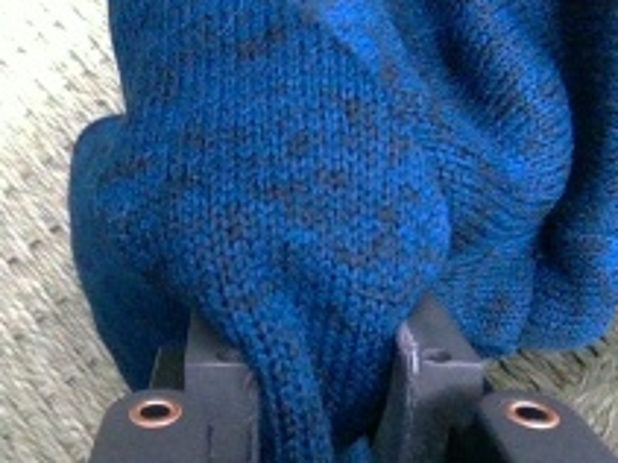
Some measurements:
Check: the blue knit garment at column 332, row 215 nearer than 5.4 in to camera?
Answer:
yes
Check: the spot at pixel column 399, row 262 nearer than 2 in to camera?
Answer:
no
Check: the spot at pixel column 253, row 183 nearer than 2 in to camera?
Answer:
no
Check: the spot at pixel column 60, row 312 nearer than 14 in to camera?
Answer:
yes
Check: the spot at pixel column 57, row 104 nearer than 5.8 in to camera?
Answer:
no
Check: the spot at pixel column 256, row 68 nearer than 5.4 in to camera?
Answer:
yes
